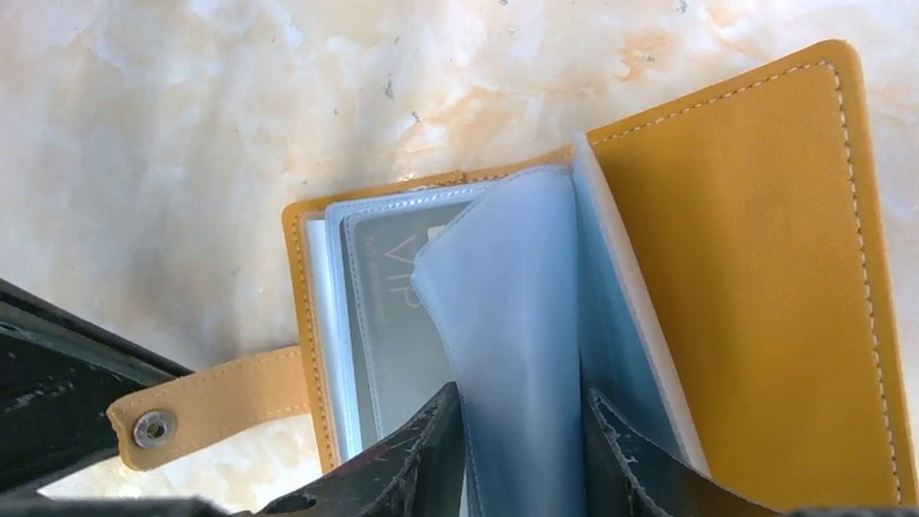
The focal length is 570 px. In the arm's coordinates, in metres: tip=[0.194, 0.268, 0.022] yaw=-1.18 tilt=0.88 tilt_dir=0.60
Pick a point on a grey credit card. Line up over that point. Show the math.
Grey credit card: pixel (406, 371)
Spot straight below the gripper: (520, 393)
Gap right in the image ~ -0.033 m
Gap up in the image ~ 0.004 m
Image right, in the arm's axes = (cos(yaw), sin(yaw)) = (cos(-1.18), sin(-1.18)) = (0.381, -0.925)
Image up, in the arm's axes = (-sin(yaw), cos(yaw)) = (0.925, 0.381)
Move = gap right * image right + gap up * image up = -0.033 * (0.381, -0.925) + 0.004 * (0.925, 0.381) = (-0.009, 0.032) m
Goal = tip + move = (0.194, 0.268) + (-0.009, 0.032) = (0.185, 0.300) m
Length of the move = sqrt((-0.009)**2 + 0.032**2) = 0.033 m
Lined up before moving (within 0.02 m)? 0.033 >= 0.02, so no
